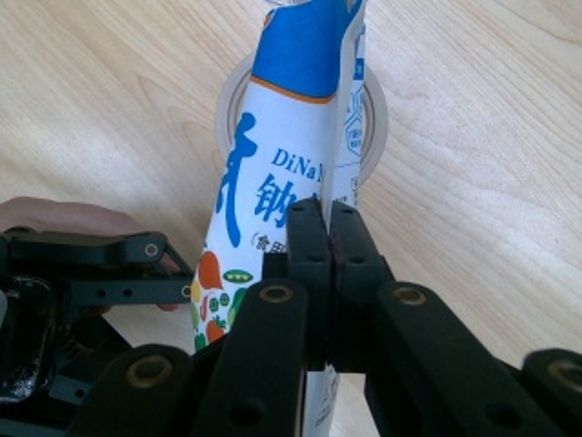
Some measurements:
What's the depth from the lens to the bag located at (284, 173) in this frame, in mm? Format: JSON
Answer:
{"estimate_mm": 127}
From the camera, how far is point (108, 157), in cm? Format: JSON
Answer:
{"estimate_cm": 27.8}
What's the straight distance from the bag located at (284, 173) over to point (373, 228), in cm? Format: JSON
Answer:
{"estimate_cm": 15.6}
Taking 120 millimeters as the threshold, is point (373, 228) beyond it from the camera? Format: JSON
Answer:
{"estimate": true}
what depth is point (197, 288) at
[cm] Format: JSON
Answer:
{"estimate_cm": 15.3}
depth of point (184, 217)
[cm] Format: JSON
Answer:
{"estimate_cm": 27.6}
